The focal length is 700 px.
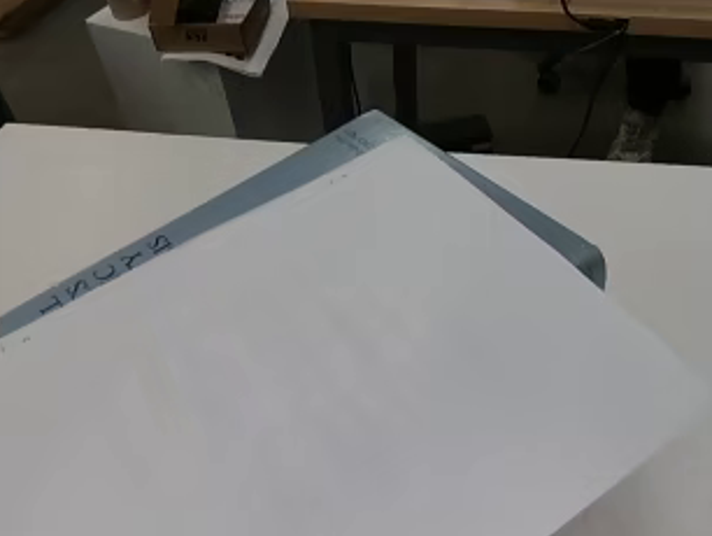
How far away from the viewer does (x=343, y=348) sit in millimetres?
285

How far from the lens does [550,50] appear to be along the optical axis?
1093mm

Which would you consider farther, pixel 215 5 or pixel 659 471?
pixel 215 5

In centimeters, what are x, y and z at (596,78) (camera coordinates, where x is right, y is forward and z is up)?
(77.2, 228.0, 61.0)

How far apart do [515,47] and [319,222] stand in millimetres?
879

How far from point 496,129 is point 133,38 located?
1106 millimetres

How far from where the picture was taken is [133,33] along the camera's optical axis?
1517mm

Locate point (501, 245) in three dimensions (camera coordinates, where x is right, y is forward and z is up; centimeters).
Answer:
(6.4, 31.0, 1.0)

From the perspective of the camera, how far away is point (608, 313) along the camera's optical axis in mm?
275

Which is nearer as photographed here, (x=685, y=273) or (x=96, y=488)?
(x=96, y=488)

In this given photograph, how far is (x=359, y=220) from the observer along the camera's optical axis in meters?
0.334

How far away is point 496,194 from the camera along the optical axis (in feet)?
1.214

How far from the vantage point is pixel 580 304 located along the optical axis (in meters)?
0.281

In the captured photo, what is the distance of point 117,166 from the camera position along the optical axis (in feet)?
2.277

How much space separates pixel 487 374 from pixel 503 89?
216.4 cm

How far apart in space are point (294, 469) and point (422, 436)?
47mm

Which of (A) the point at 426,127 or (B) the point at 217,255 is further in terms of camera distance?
(A) the point at 426,127

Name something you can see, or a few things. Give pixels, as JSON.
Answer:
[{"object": "grey-blue book", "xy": [191, 234]}]
